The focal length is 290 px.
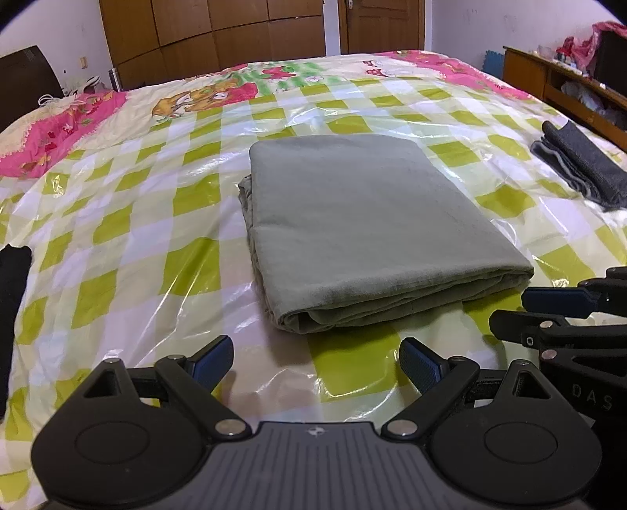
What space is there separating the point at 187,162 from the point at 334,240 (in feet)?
0.92

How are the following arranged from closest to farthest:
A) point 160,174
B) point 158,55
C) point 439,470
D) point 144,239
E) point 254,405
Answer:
1. point 439,470
2. point 254,405
3. point 144,239
4. point 160,174
5. point 158,55

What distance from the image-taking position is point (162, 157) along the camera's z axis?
388mm

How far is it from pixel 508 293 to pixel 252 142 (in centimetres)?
36.5

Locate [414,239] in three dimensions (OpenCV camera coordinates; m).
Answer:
(0.071, -0.024, 0.198)

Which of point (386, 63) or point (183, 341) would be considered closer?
point (183, 341)

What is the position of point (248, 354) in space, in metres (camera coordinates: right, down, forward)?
(-0.042, 0.051, 0.175)

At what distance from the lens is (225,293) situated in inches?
8.34

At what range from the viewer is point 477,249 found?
7.39 inches

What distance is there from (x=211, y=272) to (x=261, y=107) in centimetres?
40.5

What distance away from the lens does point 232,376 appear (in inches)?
6.48

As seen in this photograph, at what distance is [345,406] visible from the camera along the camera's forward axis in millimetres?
149

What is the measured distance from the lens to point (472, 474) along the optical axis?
4.0 cm

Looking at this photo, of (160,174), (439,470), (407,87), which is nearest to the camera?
(439,470)

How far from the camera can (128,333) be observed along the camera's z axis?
186 millimetres

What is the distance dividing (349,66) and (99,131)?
0.76 m

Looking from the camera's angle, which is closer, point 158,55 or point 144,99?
point 144,99

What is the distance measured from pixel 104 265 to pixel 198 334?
0.15 metres

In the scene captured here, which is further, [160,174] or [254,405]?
[160,174]

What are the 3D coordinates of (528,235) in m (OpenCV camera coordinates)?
(0.209, -0.037, 0.227)

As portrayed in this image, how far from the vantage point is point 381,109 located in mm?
442

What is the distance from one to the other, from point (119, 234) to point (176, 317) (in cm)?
15.5

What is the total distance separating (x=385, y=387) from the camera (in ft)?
0.50
